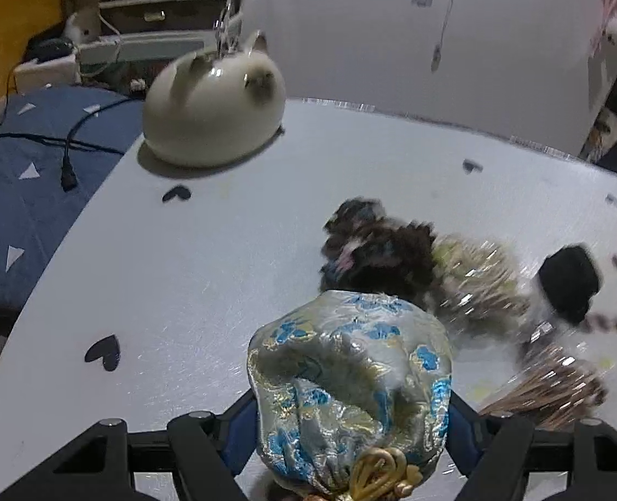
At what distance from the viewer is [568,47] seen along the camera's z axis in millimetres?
916

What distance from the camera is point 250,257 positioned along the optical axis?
33.3 cm

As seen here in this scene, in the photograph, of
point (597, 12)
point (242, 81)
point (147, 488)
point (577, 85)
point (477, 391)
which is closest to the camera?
point (147, 488)

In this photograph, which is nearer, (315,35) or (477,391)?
(477,391)

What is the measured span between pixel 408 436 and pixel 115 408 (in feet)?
0.66

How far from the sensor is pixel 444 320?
30.1 cm

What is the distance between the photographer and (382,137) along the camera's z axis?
20.03 inches

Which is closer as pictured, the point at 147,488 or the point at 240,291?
the point at 147,488

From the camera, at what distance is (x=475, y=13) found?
0.92 meters

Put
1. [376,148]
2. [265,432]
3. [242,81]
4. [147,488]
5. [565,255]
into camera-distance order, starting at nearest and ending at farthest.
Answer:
[265,432] → [147,488] → [565,255] → [242,81] → [376,148]

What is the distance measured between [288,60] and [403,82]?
334mm

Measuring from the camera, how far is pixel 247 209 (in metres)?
0.38

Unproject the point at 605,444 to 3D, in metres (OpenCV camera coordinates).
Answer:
(0.068, 0.043, 0.067)

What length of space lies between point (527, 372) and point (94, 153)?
0.68m

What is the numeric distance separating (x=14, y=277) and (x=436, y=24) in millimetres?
1113

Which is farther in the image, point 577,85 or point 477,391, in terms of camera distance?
point 577,85

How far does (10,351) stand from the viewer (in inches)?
9.64

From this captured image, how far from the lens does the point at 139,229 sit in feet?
1.14

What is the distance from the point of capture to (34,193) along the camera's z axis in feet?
1.81

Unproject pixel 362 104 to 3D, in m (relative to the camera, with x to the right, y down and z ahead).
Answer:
(0.151, -0.436, 1.156)

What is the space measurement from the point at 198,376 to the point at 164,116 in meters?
0.26

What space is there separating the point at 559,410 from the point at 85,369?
32.8 centimetres

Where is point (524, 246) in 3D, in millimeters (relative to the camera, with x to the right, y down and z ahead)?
(223, -9, 385)
